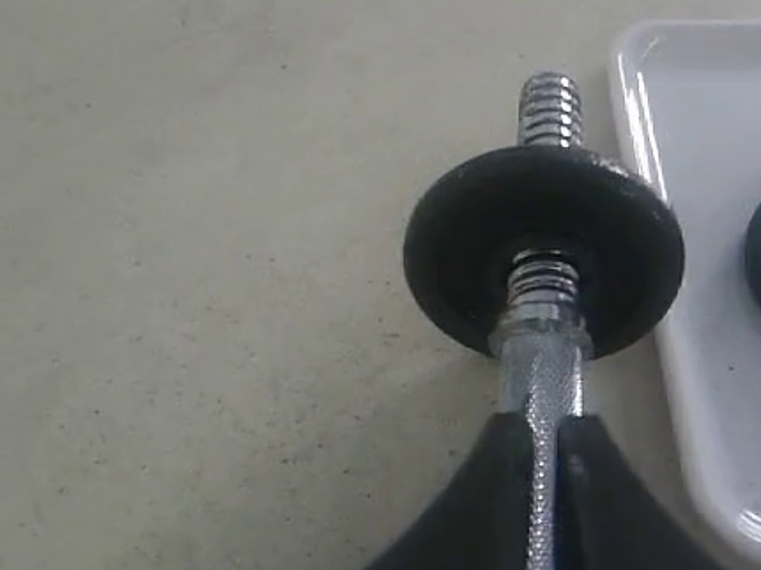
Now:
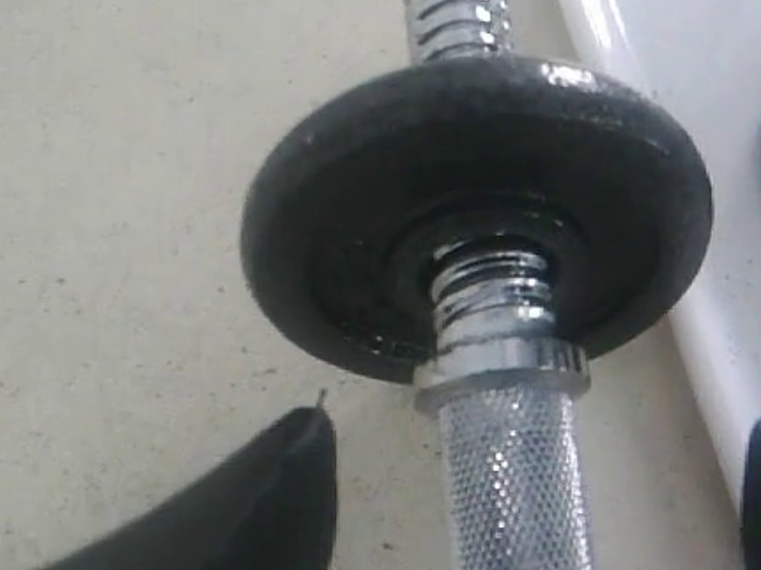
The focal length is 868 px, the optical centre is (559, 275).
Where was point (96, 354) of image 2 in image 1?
[287, 308]
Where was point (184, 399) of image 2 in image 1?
[338, 343]
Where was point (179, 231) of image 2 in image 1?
[350, 243]
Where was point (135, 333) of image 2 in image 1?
[313, 299]
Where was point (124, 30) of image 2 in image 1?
[334, 117]
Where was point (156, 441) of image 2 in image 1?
[316, 365]
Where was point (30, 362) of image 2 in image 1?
[246, 306]
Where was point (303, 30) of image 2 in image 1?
[448, 133]
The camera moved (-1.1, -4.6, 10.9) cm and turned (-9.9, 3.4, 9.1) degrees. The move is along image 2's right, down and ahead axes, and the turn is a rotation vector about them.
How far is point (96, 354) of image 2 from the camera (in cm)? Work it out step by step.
In image 1: (287, 308)
Lens distortion: small
Without the rotation = (287, 308) rotated by (9.9, -3.4, -9.1) degrees = (225, 205)
Disparity in y = 205 − 354 = -149 px
Pixels from centre = 205 − 275 = -70 px
Depth = (focal length × move down − pixels from centre × move ahead) / disparity = (868 × (-4.6) − (-70) × 10.9) / (-149) = (-3992.8 − (-763)) / (-149) = -3229.8 / (-149) = 21.7 cm
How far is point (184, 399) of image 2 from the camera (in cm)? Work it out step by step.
In image 1: (338, 343)
Lens distortion: small
Without the rotation = (338, 343) rotated by (9.9, -3.4, -9.1) degrees = (285, 232)
Disparity in y = 232 − 399 = -167 px
Pixels from centre = 232 − 275 = -43 px
Depth = (focal length × move down − pixels from centre × move ahead) / disparity = (868 × (-4.6) − (-43) × 10.9) / (-167) = (-3992.8 − (-468.7)) / (-167) = -3524.1 / (-167) = 21.1 cm
